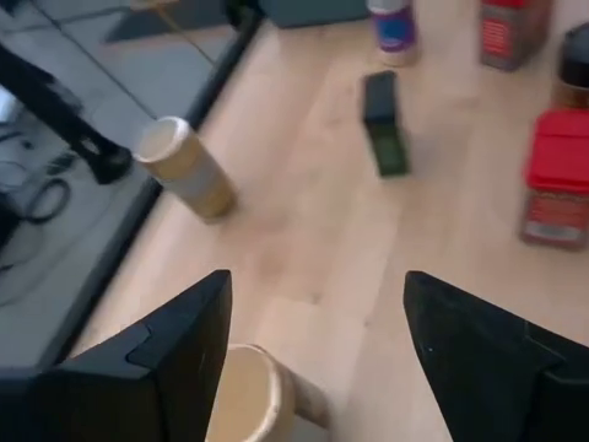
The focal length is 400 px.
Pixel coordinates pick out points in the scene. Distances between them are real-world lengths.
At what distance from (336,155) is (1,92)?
10.454 ft

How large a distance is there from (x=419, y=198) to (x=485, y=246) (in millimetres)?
73

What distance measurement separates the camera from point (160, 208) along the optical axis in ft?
1.61

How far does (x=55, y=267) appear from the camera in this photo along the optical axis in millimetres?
1819

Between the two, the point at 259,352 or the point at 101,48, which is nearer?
the point at 259,352

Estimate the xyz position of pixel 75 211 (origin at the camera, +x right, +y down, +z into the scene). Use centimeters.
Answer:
(-112.6, -4.7, 199.5)

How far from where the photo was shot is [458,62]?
1.457 ft

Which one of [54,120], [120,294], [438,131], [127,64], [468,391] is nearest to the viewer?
[468,391]

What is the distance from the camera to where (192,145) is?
378mm

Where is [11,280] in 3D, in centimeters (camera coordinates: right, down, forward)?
(-139.0, 29.2, 188.5)

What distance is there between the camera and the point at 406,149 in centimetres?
37.0

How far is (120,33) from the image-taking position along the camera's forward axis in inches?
117.71

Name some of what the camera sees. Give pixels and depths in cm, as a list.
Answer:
- cream lid [254, 395]: 21.5 cm

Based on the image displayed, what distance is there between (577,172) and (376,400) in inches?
7.95

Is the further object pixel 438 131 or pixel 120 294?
pixel 120 294

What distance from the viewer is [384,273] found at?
0.34 meters

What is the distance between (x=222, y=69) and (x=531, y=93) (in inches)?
15.85

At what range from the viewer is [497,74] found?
415 millimetres
